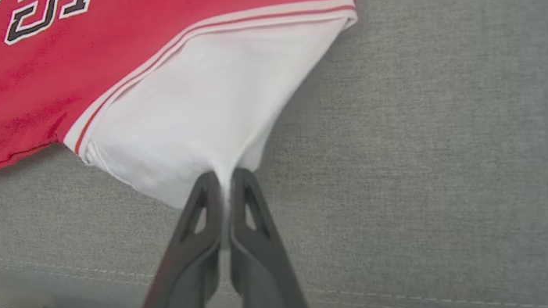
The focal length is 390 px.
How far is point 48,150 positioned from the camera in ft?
0.662

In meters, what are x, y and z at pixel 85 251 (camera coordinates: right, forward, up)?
(-0.098, 0.190, -0.051)

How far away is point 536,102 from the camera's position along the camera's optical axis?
0.155m

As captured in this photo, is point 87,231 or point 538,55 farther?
point 87,231

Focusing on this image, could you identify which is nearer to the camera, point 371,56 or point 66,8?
point 371,56

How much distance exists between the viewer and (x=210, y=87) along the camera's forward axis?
0.132 m

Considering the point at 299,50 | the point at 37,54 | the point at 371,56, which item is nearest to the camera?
the point at 299,50

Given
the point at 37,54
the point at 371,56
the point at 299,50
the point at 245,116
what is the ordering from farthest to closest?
the point at 37,54
the point at 371,56
the point at 299,50
the point at 245,116

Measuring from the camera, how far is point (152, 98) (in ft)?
0.425

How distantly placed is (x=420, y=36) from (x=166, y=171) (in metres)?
0.120

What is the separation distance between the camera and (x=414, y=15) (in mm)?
171

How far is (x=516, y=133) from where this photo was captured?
0.513 feet

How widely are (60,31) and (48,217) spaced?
0.345 ft

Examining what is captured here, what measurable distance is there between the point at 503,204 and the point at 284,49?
0.100 meters

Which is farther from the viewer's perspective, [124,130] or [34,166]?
[34,166]

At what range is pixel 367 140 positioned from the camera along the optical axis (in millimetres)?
169

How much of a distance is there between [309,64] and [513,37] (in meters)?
0.081

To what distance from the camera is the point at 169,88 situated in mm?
132

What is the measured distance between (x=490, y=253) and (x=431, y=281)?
0.93 inches

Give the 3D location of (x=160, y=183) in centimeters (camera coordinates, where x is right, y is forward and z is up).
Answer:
(-3.7, 12.1, -1.0)

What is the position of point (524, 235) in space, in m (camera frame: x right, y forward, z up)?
(0.090, 0.152, -0.030)

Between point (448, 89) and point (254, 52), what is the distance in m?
0.080

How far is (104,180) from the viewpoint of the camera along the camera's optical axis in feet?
0.631
